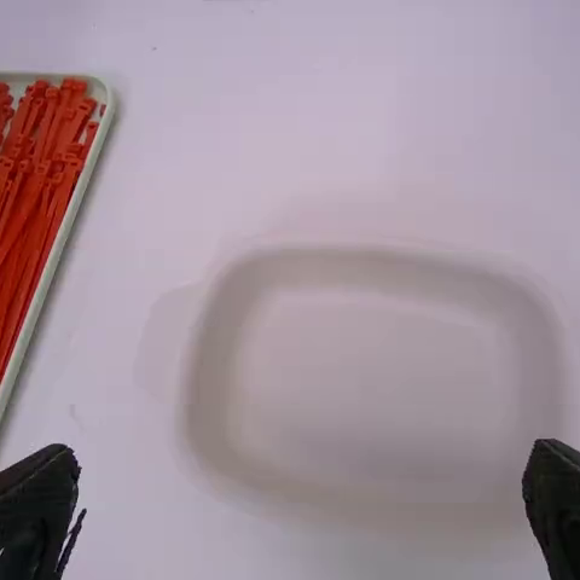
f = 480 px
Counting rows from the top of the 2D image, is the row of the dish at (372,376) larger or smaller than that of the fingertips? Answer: smaller
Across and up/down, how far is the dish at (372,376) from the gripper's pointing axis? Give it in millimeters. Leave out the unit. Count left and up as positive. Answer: -38, -83
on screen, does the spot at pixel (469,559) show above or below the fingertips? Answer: below
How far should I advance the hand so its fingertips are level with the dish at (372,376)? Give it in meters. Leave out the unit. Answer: 0.15
